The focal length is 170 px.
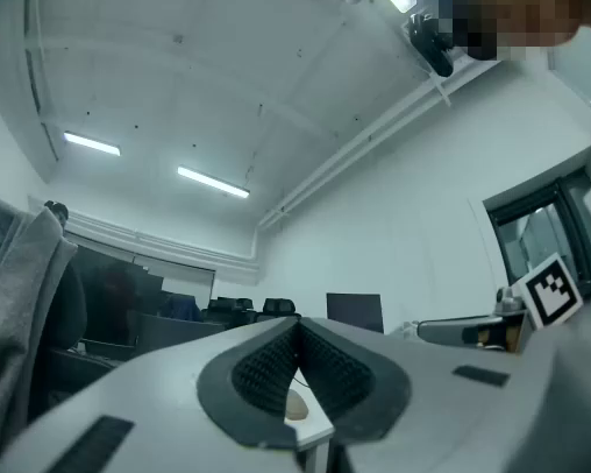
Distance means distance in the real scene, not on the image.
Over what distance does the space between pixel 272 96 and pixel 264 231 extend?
2875 mm

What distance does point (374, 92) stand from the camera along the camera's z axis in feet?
5.40

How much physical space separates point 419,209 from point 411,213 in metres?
0.09

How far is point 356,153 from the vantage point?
186.9 centimetres

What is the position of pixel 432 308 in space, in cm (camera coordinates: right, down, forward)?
(115.3, 61.7, 122.2)

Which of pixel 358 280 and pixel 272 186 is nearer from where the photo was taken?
pixel 358 280

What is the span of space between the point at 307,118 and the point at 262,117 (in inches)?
23.91

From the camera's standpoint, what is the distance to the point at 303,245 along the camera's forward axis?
287.3cm

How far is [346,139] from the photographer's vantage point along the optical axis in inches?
90.91

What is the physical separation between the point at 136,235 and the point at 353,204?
3.67 m

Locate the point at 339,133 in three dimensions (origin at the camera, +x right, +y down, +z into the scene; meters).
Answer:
(0.626, -1.462, 2.230)

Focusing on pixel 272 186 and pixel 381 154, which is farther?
pixel 272 186

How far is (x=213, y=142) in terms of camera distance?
2369 millimetres

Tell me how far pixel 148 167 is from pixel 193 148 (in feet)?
4.13

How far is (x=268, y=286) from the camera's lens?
3420 mm

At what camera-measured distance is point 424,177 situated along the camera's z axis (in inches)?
59.38

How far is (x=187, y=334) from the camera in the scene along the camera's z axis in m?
0.69

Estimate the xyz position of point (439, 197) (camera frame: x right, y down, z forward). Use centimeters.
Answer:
(134.8, -35.2, 135.9)

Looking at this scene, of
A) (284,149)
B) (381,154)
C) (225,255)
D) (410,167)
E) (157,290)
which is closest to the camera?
(157,290)

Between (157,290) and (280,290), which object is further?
(280,290)

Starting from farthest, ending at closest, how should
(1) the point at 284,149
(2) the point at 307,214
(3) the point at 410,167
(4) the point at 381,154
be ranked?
(2) the point at 307,214, (1) the point at 284,149, (4) the point at 381,154, (3) the point at 410,167

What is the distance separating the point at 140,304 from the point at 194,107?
7.957 feet

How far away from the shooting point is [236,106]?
1879 mm
